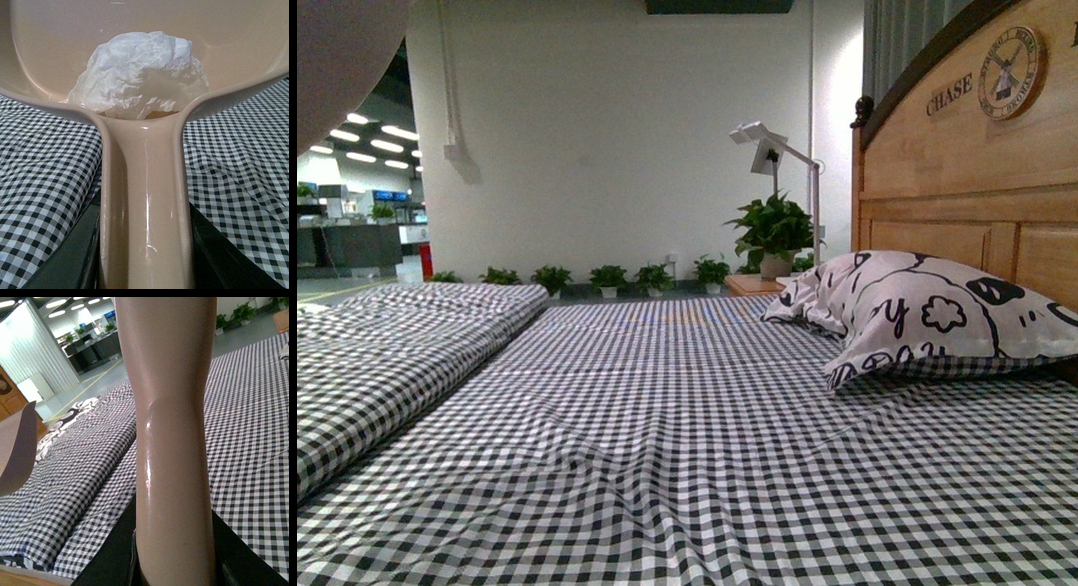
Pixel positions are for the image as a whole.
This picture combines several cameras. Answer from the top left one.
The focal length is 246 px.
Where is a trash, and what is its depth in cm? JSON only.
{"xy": [138, 70], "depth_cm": 11.4}
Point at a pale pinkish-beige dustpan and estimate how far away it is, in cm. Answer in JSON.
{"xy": [42, 43], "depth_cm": 19.2}
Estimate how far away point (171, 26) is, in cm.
17.5
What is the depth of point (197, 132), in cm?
73.2
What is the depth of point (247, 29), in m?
0.166
